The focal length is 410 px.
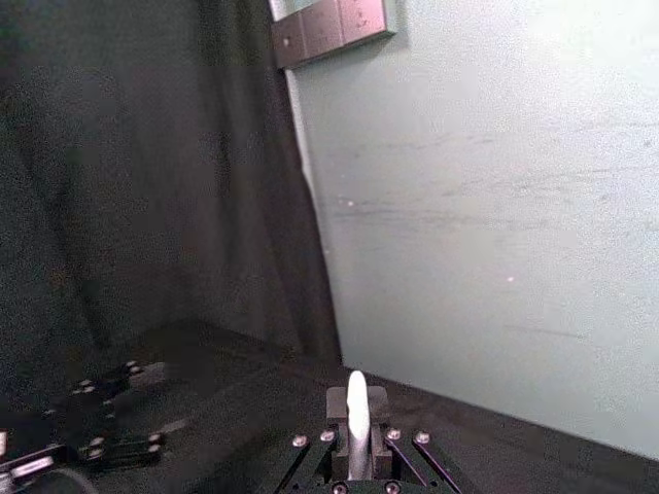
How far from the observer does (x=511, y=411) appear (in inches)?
30.59

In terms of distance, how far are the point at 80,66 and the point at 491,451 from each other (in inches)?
32.23

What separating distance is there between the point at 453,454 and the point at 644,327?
409 millimetres

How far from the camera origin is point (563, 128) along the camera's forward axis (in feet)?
1.919

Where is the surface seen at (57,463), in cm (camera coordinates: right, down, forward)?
(-21.6, 17.2, 31.9)

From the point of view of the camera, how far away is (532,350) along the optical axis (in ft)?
2.341

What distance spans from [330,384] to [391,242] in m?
0.375

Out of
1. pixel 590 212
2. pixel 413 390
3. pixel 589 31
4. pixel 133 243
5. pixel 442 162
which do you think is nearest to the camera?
pixel 413 390

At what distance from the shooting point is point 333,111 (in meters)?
0.827

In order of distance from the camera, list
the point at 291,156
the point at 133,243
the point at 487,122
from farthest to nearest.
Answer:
the point at 291,156 → the point at 133,243 → the point at 487,122

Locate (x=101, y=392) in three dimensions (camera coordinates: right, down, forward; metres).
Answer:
(-0.208, 0.133, 0.368)

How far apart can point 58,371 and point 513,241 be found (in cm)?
83.3

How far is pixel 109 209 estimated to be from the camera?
0.747 meters

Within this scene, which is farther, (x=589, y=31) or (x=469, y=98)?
(x=469, y=98)

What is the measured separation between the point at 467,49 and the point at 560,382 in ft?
1.905

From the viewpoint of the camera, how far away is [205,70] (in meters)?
0.790

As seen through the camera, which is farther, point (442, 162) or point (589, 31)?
point (442, 162)

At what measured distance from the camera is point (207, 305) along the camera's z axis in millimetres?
891

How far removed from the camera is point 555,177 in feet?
2.005

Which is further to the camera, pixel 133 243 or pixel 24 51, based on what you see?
pixel 133 243

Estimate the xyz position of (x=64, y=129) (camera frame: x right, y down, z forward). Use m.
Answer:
(-0.449, -0.201, 0.681)

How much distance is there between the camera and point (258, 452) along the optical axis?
17.22 inches
